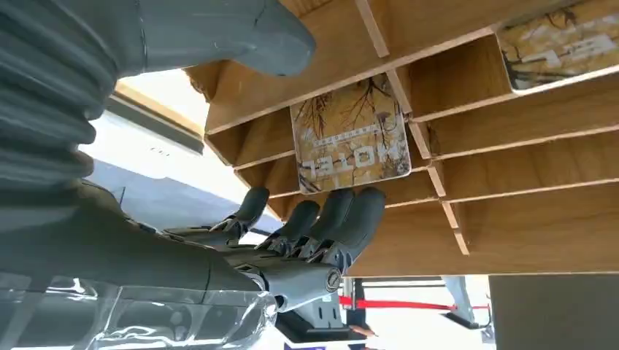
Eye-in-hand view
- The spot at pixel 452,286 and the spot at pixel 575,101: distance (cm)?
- Looks like 352.1 cm.
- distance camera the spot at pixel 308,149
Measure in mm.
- Estimated at 147 mm.
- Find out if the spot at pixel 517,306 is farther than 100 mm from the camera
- Yes.
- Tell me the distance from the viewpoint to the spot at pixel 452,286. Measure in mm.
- Roughly 3173 mm from the viewpoint.
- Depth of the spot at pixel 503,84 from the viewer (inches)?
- Maybe 4.4 in.
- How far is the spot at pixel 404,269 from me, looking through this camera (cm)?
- Roughly 20.2 cm.
